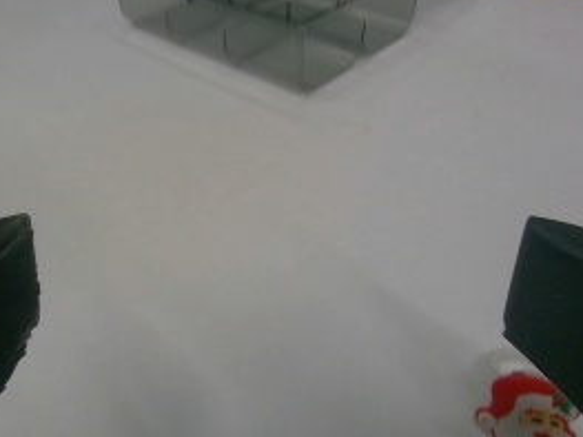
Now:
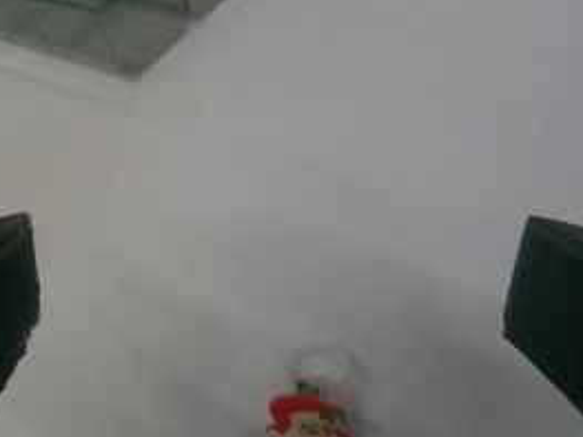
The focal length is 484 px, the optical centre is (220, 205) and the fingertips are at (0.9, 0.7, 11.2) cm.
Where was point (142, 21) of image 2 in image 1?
[318, 47]
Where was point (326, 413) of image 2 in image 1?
[562, 401]
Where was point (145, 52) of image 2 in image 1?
[318, 74]
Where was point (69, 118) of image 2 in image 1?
[243, 117]
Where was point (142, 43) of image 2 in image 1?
[318, 66]
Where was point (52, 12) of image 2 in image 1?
[245, 20]
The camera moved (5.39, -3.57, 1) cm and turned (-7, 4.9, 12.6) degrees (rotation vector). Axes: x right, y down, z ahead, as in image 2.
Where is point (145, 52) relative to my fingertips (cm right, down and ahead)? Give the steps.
In image 1: (318, 74)
Lens distortion: small
With the camera's turn undone = (318, 74) rotated by (7, -4.9, -12.6) degrees = (241, -4)
Disparity in x = 241 - 145 = 96 px
Pixels from centre = 241 - 220 = 21 px
Depth = (focal length · move right - pixels from centre · move ahead) / disparity = (484 · 5.39 - 21 · 1) / 96 = (2608.76 - 21) / 96 = 2587.76 / 96 = 27.0 cm
Right of the camera = (x - centre x) · depth / focal length = (145 - 220) · 27.0 / 484 = -4.2 cm
Down from the camera = (y - centre y) · depth / focal length = (52 - 205) · 27.0 / 484 = -8.5 cm
Offset = (right, down, depth) - fingertips = (-4.2, -8.5, 27.0) - (0.9, 0.7, 11.2) = (-5.1, -9.2, 15.8) cm
Would the fingertips close on that exact spot? no
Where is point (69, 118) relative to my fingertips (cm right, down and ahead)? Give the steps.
In image 1: (243, 117)
Lens distortion: small
With the camera's turn undone = (243, 117) rotated by (7, -4.9, -12.6) degrees = (175, 56)
Disparity in x = 175 - 69 = 106 px
Pixels from centre = 175 - 220 = -45 px
Depth = (focal length · move right - pixels from centre · move ahead) / disparity = (484 · 5.39 - (-45) · 1) / 106 = (2608.76 - (-45)) / 106 = 2653.76 / 106 = 25.0 cm
Right of the camera = (x - centre x) · depth / focal length = (69 - 220) · 25.0 / 484 = -7.8 cm
Down from the camera = (y - centre y) · depth / focal length = (118 - 205) · 25.0 / 484 = -4.5 cm
Offset = (right, down, depth) - fingertips = (-7.8, -4.5, 25.0) - (0.9, 0.7, 11.2) = (-8.7, -5.2, 13.8) cm
Would the fingertips close on that exact spot? no
